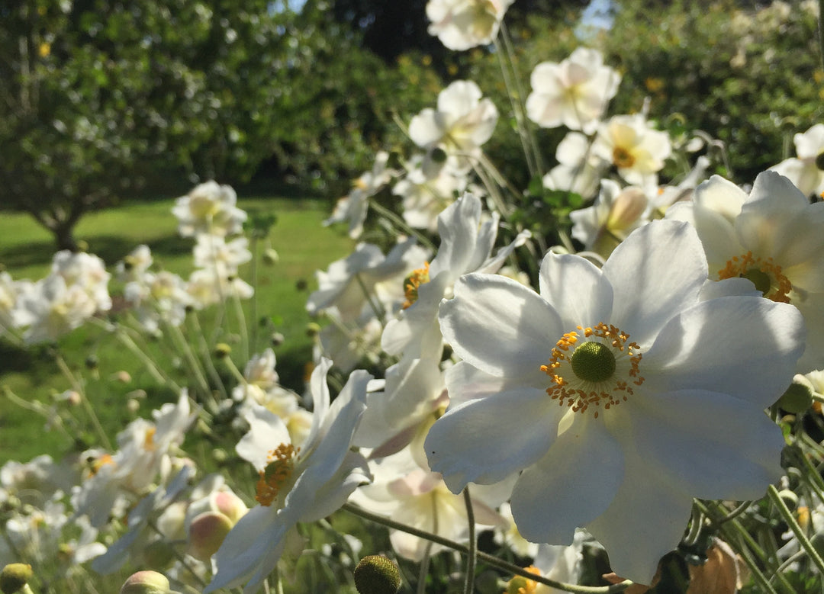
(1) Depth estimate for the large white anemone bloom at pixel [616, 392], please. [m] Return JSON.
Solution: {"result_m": 0.227}
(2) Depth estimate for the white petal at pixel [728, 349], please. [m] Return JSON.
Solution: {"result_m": 0.207}
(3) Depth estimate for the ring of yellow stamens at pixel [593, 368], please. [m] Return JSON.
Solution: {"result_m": 0.220}
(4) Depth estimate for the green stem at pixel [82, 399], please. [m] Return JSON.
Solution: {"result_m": 0.551}
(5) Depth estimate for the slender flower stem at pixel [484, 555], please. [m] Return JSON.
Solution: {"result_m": 0.229}
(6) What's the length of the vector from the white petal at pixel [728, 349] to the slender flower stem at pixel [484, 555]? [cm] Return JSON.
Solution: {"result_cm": 6.7}
